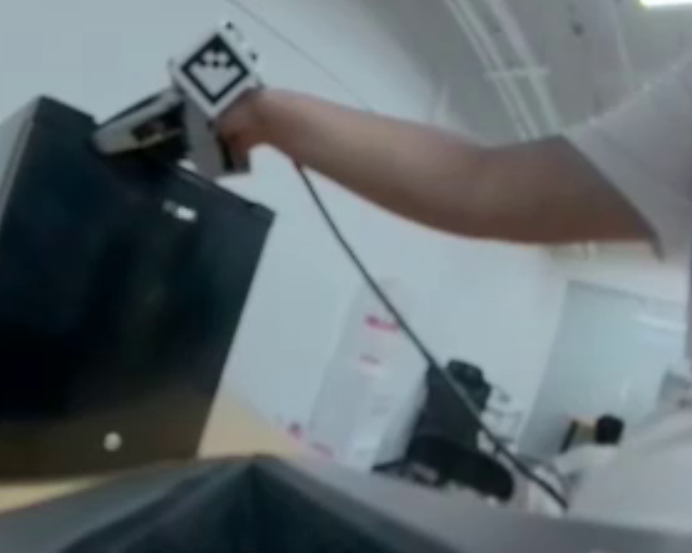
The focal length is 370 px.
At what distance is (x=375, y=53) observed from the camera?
1.849 meters

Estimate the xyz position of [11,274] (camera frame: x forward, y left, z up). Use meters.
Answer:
(0.287, 0.342, 0.001)

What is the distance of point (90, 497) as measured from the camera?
61mm

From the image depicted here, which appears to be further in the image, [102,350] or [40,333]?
[102,350]

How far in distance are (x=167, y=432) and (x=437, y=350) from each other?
246.7cm

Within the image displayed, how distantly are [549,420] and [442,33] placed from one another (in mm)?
4339

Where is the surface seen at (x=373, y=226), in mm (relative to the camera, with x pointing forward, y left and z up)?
(2007, -148, 261)

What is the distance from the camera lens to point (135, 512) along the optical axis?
2.42 inches

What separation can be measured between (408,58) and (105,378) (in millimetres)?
2282

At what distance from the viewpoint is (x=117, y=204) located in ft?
1.230

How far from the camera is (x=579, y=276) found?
5.010m

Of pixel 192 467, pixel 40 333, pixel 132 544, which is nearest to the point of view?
pixel 132 544

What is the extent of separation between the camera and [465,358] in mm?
3178

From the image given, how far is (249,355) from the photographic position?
1.530m

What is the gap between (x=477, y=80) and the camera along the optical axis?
271.9cm

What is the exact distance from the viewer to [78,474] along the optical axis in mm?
393

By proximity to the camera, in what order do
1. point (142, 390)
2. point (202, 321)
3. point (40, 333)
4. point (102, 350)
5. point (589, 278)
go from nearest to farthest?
point (40, 333), point (102, 350), point (142, 390), point (202, 321), point (589, 278)

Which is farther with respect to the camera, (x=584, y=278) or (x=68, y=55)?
(x=584, y=278)

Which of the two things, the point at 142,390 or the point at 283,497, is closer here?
the point at 283,497

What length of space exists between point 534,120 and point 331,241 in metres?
1.833

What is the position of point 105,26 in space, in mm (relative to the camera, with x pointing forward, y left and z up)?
(892, 726, 827)

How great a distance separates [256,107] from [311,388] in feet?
5.464

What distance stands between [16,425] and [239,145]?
0.428m
